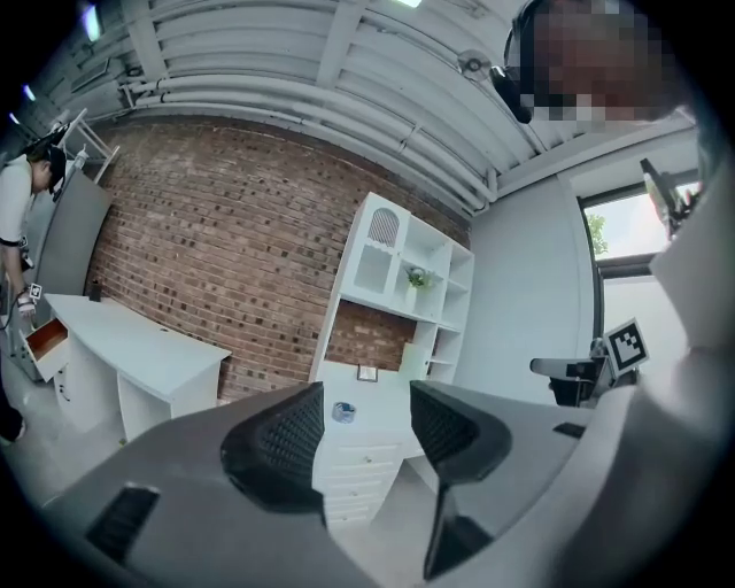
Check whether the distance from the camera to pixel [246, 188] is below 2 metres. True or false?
true
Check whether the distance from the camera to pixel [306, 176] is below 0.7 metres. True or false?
false
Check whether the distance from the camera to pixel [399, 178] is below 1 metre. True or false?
false
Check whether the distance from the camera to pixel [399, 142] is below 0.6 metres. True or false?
false
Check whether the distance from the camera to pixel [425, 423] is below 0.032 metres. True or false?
false
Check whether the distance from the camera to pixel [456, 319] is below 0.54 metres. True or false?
false
